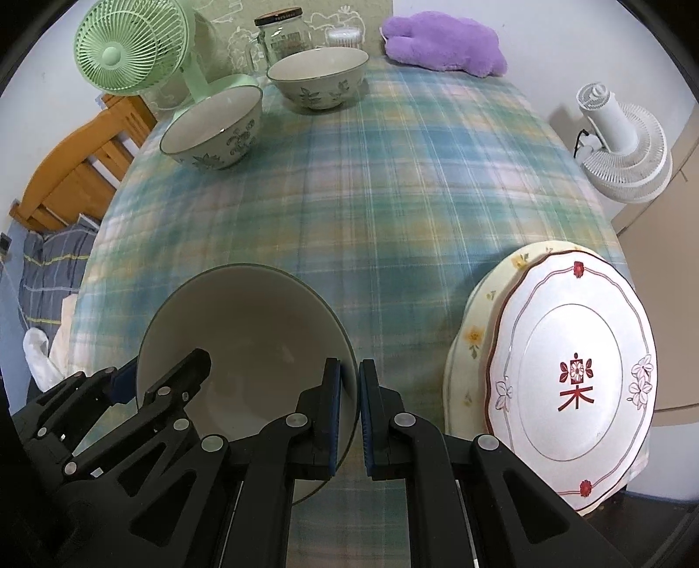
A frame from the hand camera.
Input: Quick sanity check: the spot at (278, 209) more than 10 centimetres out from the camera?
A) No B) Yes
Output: B)
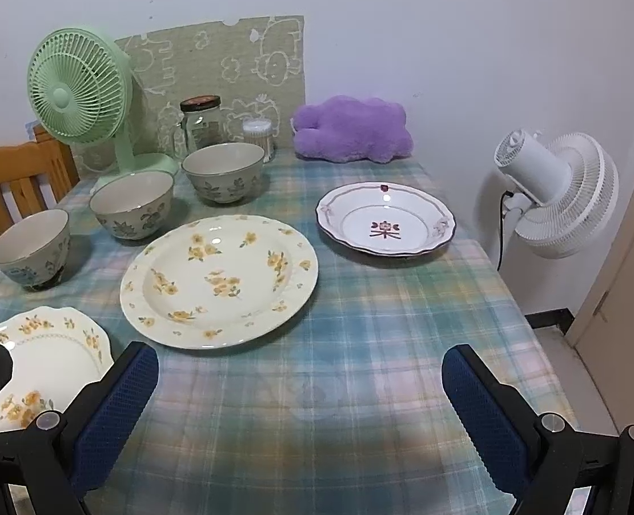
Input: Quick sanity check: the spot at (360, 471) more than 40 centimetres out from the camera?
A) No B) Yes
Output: A)
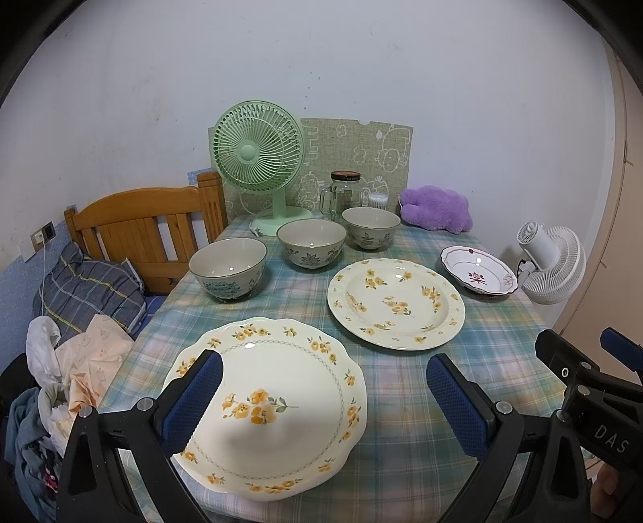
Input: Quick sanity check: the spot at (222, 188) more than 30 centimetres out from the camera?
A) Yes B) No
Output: A)
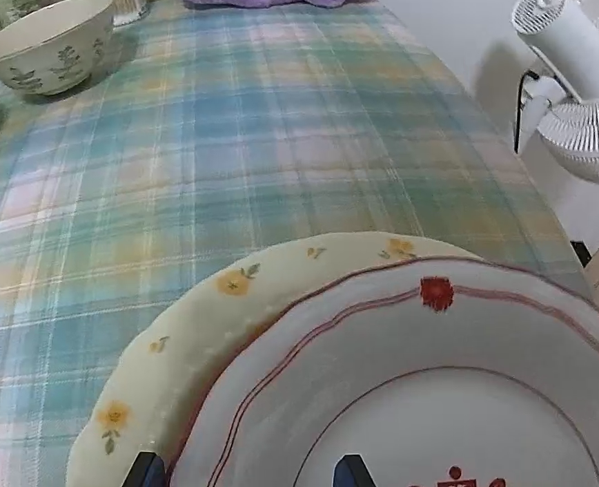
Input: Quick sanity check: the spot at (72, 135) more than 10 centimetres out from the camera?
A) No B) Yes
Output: B)
